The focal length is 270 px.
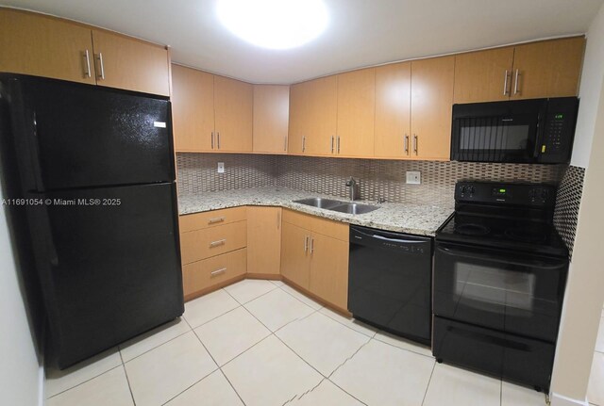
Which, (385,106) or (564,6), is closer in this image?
(564,6)

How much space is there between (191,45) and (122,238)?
139cm

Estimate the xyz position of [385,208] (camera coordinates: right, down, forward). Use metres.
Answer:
(0.72, 0.05, 2.28)

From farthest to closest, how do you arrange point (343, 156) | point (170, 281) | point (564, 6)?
1. point (343, 156)
2. point (170, 281)
3. point (564, 6)

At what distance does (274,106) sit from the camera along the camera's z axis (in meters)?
2.85

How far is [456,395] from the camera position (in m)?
1.47

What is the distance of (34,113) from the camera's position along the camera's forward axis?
1.33m

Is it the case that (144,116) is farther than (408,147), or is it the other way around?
(408,147)

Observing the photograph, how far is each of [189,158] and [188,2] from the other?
5.38 feet

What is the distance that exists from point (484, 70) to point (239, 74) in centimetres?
199

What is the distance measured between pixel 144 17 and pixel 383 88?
5.43 feet

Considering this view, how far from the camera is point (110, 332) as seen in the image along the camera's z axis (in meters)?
1.70

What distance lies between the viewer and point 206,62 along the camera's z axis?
222cm

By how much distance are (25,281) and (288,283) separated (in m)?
1.90

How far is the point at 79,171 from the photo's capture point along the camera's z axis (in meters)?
1.48

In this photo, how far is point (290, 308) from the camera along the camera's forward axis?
7.52ft

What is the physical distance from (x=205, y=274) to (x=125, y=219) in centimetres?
93

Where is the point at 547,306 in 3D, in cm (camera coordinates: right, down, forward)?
(130, 55, 140)

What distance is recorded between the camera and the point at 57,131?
4.60 ft

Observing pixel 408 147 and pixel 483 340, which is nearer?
pixel 483 340

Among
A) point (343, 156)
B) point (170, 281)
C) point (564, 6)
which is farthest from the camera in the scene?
point (343, 156)

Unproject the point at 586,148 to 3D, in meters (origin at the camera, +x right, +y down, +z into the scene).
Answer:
(1.34, -0.26, 1.25)

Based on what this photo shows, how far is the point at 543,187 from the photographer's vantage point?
5.77 ft
